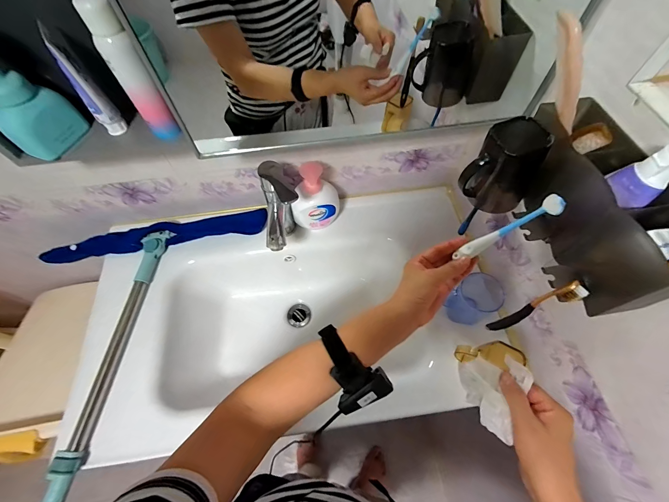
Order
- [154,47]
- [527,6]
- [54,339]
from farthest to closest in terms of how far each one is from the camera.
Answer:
[154,47], [54,339], [527,6]

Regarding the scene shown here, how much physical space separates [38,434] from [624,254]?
3.246 feet

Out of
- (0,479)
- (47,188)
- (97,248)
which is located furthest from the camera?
(0,479)

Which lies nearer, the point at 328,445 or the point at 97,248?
the point at 97,248

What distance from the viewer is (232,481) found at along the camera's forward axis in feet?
0.884

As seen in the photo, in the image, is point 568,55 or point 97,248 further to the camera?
point 97,248

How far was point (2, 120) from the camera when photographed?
14.44 inches

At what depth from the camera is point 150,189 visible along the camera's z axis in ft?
1.985

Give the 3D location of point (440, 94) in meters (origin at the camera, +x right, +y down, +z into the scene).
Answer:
(0.184, -0.272, 0.517)

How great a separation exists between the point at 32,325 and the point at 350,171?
959 millimetres

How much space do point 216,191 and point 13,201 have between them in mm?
385

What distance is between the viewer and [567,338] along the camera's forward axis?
0.439 m

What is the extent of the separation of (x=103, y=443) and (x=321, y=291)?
50.9 cm

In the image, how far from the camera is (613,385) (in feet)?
1.231

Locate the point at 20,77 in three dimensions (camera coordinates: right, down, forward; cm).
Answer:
(-38.2, -21.1, 36.4)

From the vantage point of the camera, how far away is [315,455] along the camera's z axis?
1145mm

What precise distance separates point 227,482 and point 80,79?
1.553ft

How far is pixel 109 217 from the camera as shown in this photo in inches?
25.79

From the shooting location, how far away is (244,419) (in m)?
0.301

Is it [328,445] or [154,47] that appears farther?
[154,47]

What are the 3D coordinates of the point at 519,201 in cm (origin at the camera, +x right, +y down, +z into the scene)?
(24.9, -6.6, 40.1)

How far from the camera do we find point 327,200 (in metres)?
0.605

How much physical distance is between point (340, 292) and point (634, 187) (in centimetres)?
60.9
